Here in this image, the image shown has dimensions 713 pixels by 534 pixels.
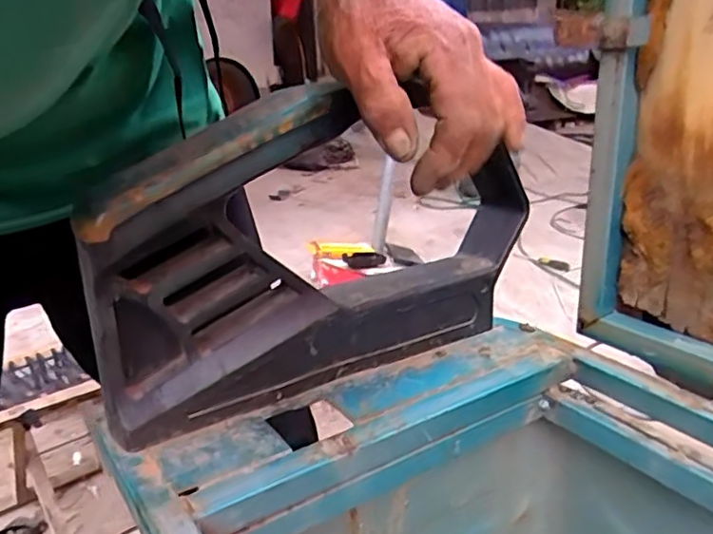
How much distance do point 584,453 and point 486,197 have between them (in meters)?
0.21

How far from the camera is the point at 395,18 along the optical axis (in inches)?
12.48

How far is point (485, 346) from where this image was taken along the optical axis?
464mm

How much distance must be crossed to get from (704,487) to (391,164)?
124.5cm

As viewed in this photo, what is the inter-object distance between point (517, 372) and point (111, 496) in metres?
1.06

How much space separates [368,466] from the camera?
359 mm

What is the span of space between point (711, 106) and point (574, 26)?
0.328ft

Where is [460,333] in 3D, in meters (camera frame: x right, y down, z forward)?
(0.082, 0.052, 0.484)

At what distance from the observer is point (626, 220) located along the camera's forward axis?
44.3cm

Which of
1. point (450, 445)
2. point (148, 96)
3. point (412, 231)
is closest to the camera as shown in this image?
point (450, 445)

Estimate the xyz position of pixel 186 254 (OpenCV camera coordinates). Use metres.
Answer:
(-0.100, -0.008, 0.362)

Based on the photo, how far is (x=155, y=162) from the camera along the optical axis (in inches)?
12.90

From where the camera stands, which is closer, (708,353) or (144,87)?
(708,353)

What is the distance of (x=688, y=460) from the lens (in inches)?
14.69

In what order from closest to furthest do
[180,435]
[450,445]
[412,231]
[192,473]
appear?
[192,473] < [180,435] < [450,445] < [412,231]

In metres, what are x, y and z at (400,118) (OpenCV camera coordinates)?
(0.023, -0.077, 0.319)

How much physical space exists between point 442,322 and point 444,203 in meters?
2.19

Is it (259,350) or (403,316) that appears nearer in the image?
(259,350)

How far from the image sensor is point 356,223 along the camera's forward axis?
2669 millimetres

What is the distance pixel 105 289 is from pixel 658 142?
1.194 feet

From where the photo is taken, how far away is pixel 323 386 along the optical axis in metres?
0.41

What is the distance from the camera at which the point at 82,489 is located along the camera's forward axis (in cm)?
122.8
